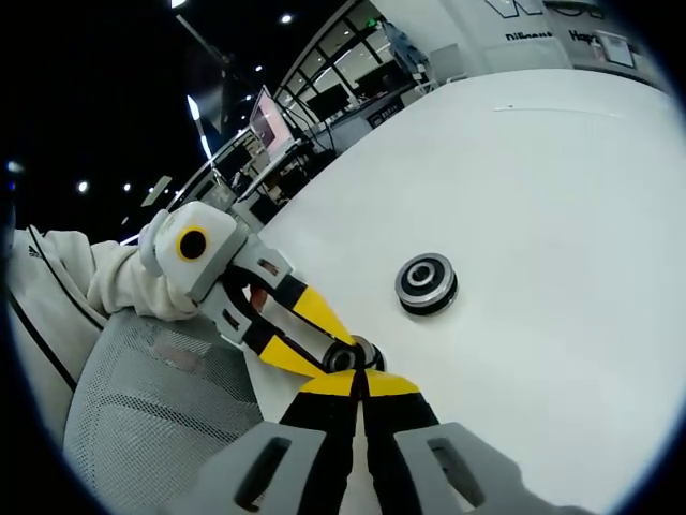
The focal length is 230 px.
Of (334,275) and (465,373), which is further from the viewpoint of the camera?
(334,275)

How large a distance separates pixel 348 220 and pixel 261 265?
0.547 ft

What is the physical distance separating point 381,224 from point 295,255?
0.483 ft

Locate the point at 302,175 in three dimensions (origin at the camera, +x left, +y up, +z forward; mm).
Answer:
(829, 1430, 3431)

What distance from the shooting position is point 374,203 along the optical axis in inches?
11.66

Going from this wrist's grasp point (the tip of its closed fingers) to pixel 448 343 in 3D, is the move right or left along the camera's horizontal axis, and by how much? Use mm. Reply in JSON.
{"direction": "right", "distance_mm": 53}

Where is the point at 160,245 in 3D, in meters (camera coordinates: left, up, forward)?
(0.143, 0.014, 0.122)

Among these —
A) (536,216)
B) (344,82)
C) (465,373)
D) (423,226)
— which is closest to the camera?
(465,373)

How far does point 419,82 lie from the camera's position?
174.7 cm

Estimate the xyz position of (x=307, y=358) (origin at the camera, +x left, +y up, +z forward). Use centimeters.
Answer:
(3.1, -6.3, 13.9)

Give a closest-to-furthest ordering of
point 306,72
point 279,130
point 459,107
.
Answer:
point 459,107 → point 279,130 → point 306,72

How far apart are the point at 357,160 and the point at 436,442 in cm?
54.1

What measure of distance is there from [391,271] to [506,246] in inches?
3.85

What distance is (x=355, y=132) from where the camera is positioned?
2.01 meters

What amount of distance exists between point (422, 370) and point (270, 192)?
429.3cm

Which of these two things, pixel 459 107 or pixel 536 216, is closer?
pixel 536 216

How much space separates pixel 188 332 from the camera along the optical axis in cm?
24.2

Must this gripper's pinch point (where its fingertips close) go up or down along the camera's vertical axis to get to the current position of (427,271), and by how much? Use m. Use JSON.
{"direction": "up", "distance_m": 0.056}

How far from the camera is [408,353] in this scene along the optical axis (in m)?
0.13

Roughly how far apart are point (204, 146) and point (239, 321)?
573.2cm

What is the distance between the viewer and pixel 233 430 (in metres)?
0.16

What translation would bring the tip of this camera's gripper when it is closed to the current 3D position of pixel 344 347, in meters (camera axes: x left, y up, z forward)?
(0.010, 0.007, 0.016)

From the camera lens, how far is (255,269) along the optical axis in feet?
0.54

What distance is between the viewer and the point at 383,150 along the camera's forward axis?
448 millimetres

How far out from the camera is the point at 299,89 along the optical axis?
13.254ft

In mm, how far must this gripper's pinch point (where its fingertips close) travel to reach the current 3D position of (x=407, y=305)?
51
